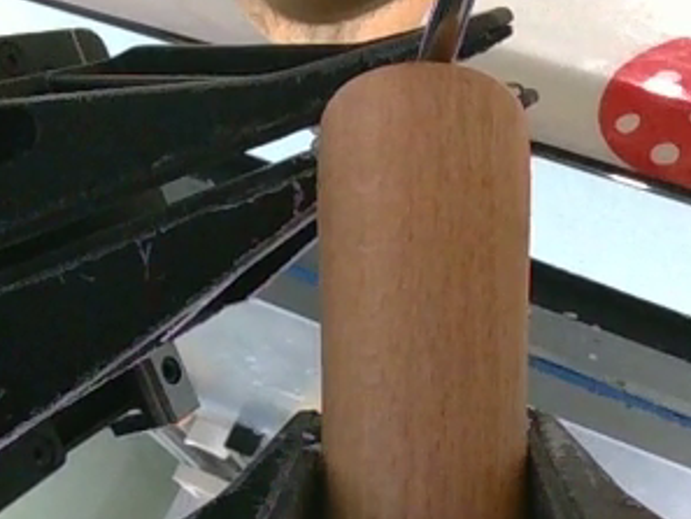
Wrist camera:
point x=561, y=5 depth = 228 mm
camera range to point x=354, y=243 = 124 mm
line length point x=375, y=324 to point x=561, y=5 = 135 mm
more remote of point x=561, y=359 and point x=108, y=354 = Point x=561, y=359
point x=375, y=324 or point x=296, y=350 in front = Point x=375, y=324
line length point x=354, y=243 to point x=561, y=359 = 323 mm
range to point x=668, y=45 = 222 mm
